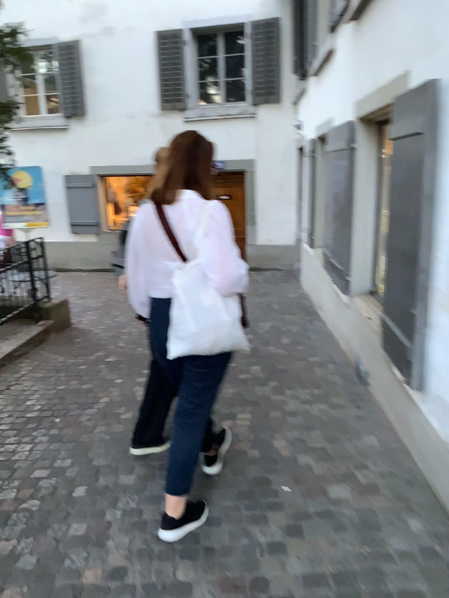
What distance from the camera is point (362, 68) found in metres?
3.69

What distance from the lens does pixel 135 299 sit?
211cm

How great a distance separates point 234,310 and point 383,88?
2080mm

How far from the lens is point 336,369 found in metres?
4.11

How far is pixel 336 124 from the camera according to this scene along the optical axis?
450cm

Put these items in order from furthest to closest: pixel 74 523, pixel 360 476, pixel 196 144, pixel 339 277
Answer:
pixel 339 277, pixel 360 476, pixel 74 523, pixel 196 144

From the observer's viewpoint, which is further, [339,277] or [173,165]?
[339,277]

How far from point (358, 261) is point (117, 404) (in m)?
2.27

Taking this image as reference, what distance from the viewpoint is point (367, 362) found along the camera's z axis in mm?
3670

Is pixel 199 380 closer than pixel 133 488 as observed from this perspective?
Yes

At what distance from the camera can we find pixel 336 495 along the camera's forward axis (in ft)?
7.67

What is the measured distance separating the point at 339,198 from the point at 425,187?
2.28m

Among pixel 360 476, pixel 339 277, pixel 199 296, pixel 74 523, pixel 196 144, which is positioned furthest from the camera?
pixel 339 277

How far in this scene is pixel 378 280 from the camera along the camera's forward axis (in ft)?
13.1

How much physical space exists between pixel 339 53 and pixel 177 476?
397cm

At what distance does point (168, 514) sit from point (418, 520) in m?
1.06

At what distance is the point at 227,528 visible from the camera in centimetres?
218

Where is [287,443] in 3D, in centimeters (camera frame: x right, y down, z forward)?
(37, 88, 288)

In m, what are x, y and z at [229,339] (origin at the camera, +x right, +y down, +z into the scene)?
(0.02, 0.17, 1.82)

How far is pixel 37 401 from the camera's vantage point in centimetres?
379

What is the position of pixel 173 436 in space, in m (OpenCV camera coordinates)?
(-0.21, 0.61, 2.11)

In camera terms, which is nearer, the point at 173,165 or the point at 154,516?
the point at 173,165

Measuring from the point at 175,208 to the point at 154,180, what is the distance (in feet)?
0.54
